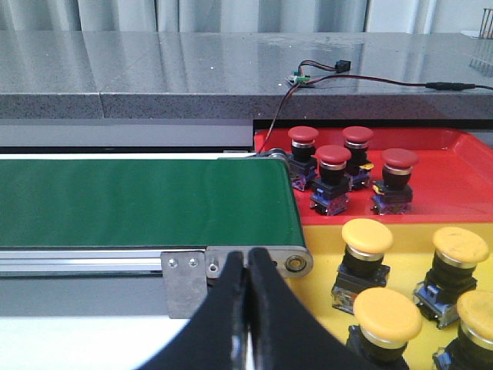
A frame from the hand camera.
I'm curious, is the yellow button @ 365,234 wider than 0.08 m? Format: JSON
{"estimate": false}
How should the yellow button @ 365,234 be displaced, using the camera's left/right, up/down and forward/back directions, so that it sits where the red tray @ 451,183 is? (Unit: m) Positive means right and up and forward. Format: JSON
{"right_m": 0.184, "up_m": 0.035, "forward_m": 0.224}
Which way should someone move the yellow-capped button @ 463,246 so it appears centred left-to-right in the photo, with the camera unchanged? Format: JSON
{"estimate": "left"}
The yellow-capped button @ 463,246 is fixed. To meet it, should the red tray @ 451,183 go farther from the camera or closer to the camera? Reply with one of those two words. Format: JSON
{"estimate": "closer"}
where is the yellow button @ 365,234 relative to the yellow tray @ 410,256 in camera left/right, up/down, forward/back terms? (Unit: m) Positive means right and up and forward. Format: JSON
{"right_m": -0.074, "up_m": 0.036, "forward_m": -0.093}
